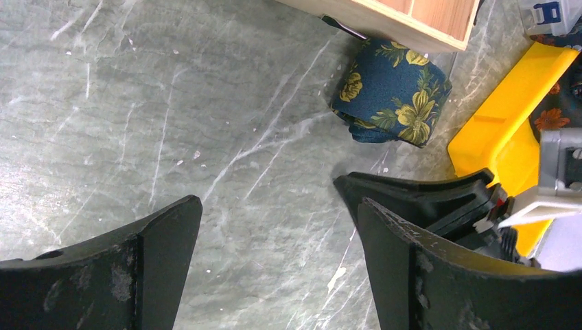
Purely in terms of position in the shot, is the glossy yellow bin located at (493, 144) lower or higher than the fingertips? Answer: higher
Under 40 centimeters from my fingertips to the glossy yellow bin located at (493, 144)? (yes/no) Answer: yes
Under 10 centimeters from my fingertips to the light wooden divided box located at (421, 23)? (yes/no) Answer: no
